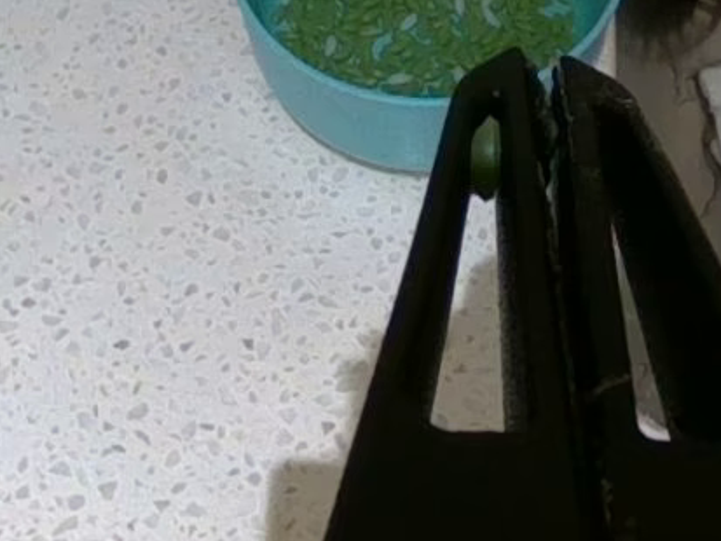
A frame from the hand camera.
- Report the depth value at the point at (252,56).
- 33.7 cm
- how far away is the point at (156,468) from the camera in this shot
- 28.6 cm
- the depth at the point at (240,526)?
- 27.9 cm
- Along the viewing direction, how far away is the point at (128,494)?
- 28.4 cm
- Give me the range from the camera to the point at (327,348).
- 29.9 cm
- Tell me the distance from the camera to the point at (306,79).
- 28.1 cm
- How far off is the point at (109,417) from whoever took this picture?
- 29.3 cm
